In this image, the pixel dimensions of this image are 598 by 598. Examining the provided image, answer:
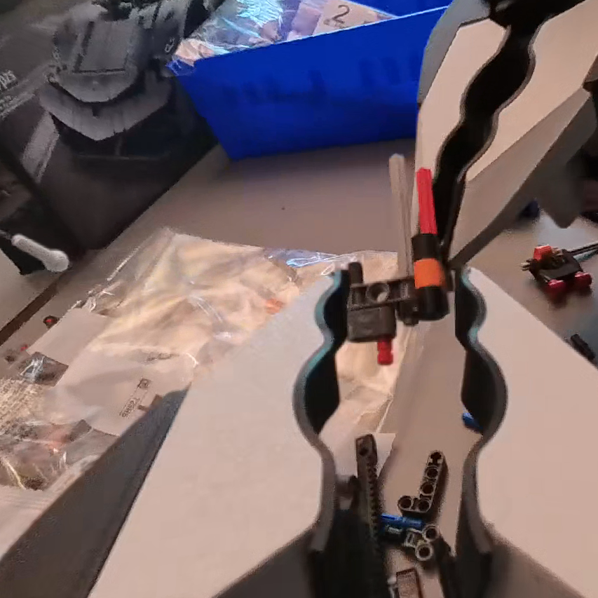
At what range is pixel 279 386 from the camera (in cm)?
9.6

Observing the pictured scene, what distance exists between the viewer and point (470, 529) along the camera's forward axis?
0.220 feet

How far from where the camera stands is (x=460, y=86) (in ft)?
0.633

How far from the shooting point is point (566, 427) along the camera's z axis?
78mm

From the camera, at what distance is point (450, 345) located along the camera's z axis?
0.300 m

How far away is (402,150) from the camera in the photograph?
1.656 ft

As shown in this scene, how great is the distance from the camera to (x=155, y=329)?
356 millimetres

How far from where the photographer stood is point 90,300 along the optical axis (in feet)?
1.404

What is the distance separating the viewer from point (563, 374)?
89 mm
